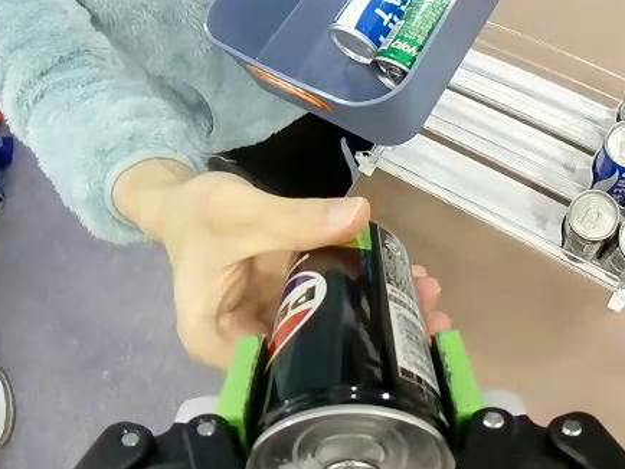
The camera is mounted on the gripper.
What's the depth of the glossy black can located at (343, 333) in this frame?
129 millimetres
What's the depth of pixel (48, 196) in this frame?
2150 millimetres
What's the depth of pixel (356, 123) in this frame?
379 millimetres
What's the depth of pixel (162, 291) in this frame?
1795 millimetres
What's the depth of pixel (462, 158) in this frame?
637 millimetres
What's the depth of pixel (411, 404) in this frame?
108 millimetres
